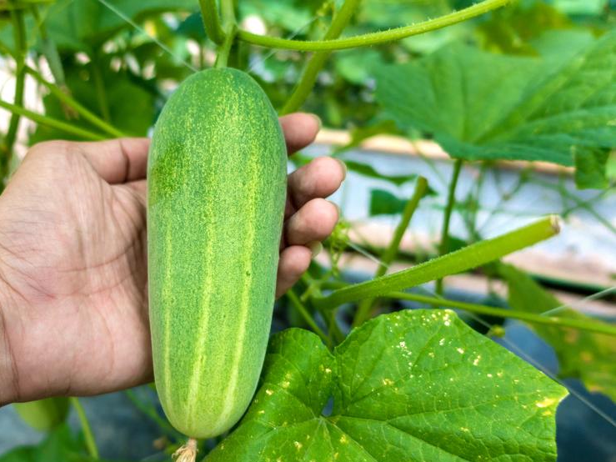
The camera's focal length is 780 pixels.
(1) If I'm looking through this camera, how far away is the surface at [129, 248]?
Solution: 45.8 cm.
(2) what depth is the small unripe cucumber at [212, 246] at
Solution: 34.4 cm.
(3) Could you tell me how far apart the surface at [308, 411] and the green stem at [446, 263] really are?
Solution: 9.1 cm.
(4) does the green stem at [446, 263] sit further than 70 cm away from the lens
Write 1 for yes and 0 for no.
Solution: 0
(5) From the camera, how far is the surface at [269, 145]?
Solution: 36.1 cm.
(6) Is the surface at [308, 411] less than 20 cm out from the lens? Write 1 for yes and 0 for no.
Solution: 0
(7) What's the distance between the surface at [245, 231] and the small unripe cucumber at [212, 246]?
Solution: 1.6 cm.
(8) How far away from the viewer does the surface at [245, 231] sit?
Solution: 34.6 cm.
